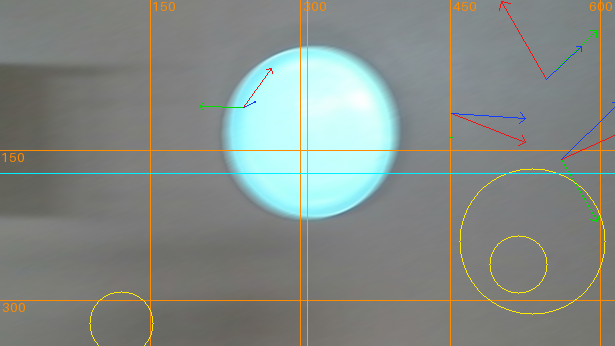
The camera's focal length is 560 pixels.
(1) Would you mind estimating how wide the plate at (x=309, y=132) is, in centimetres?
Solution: 18.7
